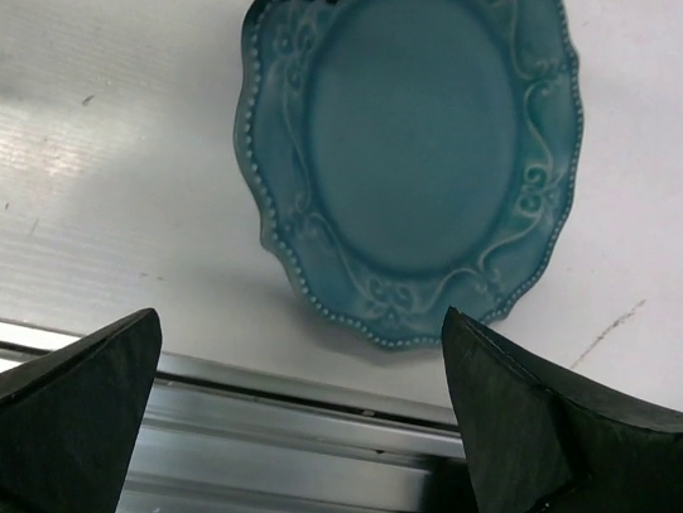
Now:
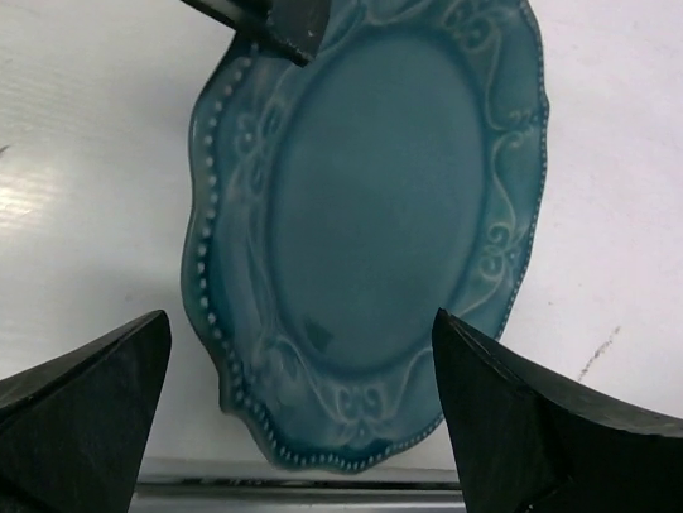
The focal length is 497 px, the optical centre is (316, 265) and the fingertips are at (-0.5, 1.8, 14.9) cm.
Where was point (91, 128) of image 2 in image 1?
[159, 84]
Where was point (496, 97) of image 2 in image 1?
[521, 48]
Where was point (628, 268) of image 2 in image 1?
[659, 244]
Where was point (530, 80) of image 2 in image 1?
[553, 32]
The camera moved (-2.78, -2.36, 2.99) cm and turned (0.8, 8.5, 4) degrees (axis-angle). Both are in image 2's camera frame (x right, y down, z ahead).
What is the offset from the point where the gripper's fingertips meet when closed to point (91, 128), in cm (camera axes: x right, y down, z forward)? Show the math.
Same point in image 1: (159, 84)
Lens distortion: small
Corrected for the turn = (159, 84) rotated by (-0.8, -8.5, -4) degrees = (61, 95)
Shift in y = 95 − 128 = -33 px
Pixels from centre = 95 − 265 = -170 px
Depth = (focal length × move down − pixels from centre × move ahead) / shift = (497 × (-2.36) − (-170) × 2.99) / (-33) = (-1172.92 − (-508.3)) / (-33) = -664.62 / (-33) = 20.1 cm
Right of the camera = (x − centre x) × depth / focal length = (91 − 316) × 20.1 / 497 = -9.1 cm
Down from the camera = (y − centre y) × depth / focal length = (128 − 265) × 20.1 / 497 = -5.5 cm
Offset = (right, down, depth) − fingertips = (-9.1, -5.5, 20.1) − (-0.5, 1.8, 14.9) = (-8.6, -7.3, 5.2) cm
Would the fingertips close on that exact spot? no
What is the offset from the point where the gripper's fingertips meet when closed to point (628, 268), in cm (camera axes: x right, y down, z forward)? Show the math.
Same point in image 1: (659, 244)
Lens distortion: small
Corrected for the turn = (659, 244) rotated by (-0.8, -8.5, -4) degrees = (558, 233)
Shift in x = 558 − 628 = -70 px
Pixels from centre = 558 − 316 = 242 px
Depth = (focal length × move right − pixels from centre × move ahead) / shift = (497 × (-2.78) − 242 × 2.99) / (-70) = (-1381.66 − 723.58) / (-70) = -2105.24 / (-70) = 30.1 cm
Right of the camera ≈ 19.1 cm
Down from the camera ≈ 0.2 cm
Offset = (right, down, depth) − fingertips = (19.1, 0.2, 30.1) − (-0.5, 1.8, 14.9) = (19.6, -1.6, 15.2) cm
Would the fingertips close on that exact spot? no
